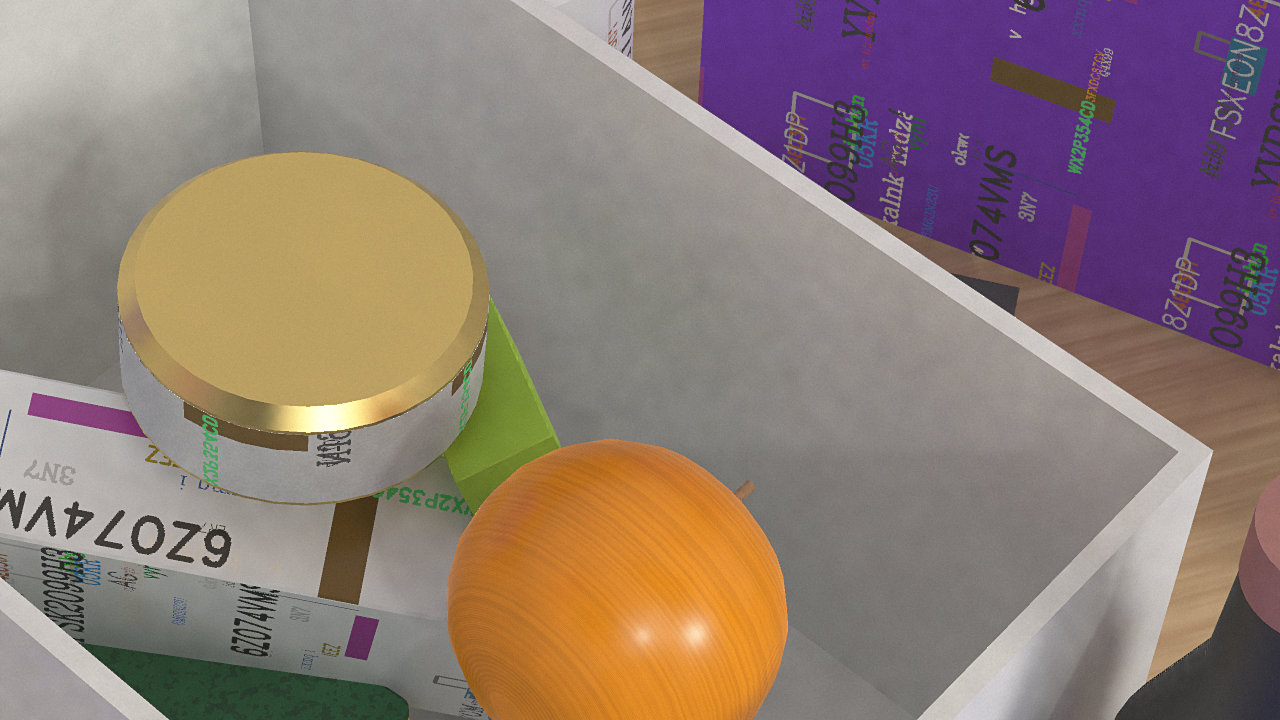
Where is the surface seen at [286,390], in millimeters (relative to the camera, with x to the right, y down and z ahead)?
(-78, 7, 699)

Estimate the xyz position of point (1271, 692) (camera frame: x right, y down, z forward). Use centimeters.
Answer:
(12.1, 6.4, 60.5)

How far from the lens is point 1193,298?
89.2cm

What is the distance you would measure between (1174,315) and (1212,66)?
0.332 ft

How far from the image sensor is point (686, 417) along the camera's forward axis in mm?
809

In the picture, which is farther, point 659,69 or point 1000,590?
point 659,69

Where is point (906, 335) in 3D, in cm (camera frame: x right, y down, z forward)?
(6.0, -0.6, 71.5)

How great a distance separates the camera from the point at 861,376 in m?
0.74

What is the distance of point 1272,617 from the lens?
589 mm

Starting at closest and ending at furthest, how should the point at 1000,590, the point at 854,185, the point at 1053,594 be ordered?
the point at 1053,594 < the point at 1000,590 < the point at 854,185

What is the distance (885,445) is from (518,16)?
0.13m

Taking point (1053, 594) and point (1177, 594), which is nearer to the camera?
point (1053, 594)

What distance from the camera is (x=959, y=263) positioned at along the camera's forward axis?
0.92 metres

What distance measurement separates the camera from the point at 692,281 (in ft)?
2.51

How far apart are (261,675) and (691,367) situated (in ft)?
0.44

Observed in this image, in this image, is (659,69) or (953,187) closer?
(953,187)

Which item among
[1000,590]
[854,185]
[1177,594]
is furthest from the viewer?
[854,185]

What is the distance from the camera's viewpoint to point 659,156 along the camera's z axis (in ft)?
2.43

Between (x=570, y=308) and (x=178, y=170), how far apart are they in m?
0.12

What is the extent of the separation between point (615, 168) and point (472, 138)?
0.05 metres

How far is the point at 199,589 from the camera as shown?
2.426 feet

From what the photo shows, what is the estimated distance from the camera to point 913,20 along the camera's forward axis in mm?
860

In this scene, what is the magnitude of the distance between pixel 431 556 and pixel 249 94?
0.593 feet
